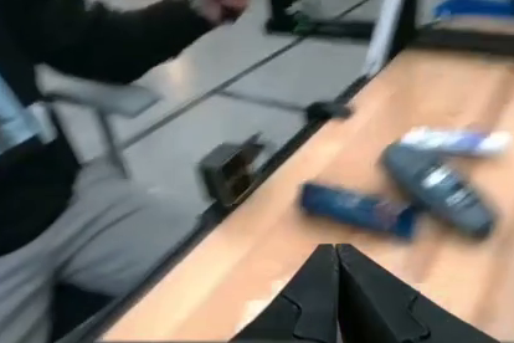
Question: If I crop the image to keep only what lies right of the gripper, will the white toothpaste tube still be in the crop?
Answer: Yes

Question: If this photo were flipped top-to-bottom, on which side of centre would the white toothpaste tube be: right or left?
Answer: Right

